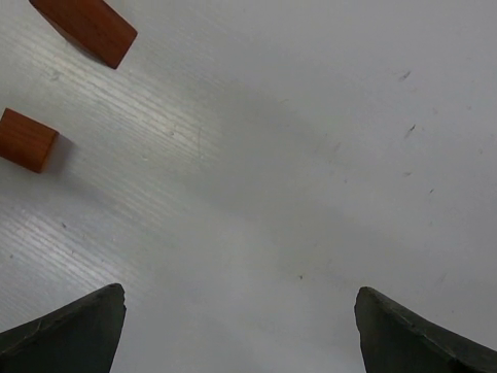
Question: With 80 millimetres more along my pointing direction, would I still be short of the brown block located at (x=24, y=141)?
(A) No
(B) Yes
Answer: (B)

Question: Exercise: find the lateral displacement from the fingertips to the brown block located at (x=24, y=141).
(A) left 140 millimetres
(B) right 140 millimetres
Answer: (A)

